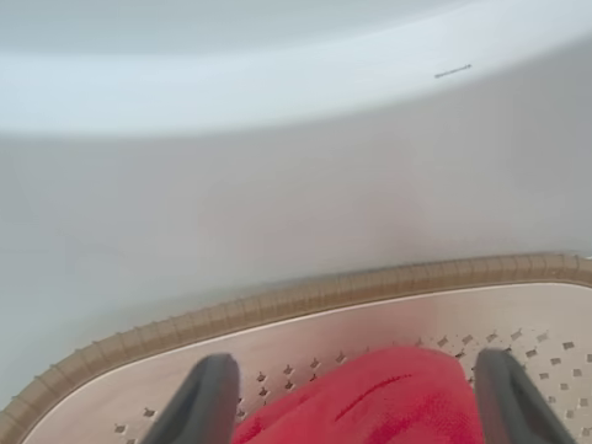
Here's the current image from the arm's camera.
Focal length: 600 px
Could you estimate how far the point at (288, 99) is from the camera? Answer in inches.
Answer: Roughly 8.8 inches.
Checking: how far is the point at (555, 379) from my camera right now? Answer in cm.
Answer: I'd say 31.8 centimetres.
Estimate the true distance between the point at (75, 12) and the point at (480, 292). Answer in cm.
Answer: Roughly 21.7 centimetres in a straight line.
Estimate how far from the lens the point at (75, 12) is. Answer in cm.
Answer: I'd say 20.6 centimetres.
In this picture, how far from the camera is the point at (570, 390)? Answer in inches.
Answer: Looks like 12.2 inches.
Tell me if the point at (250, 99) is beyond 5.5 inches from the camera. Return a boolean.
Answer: True
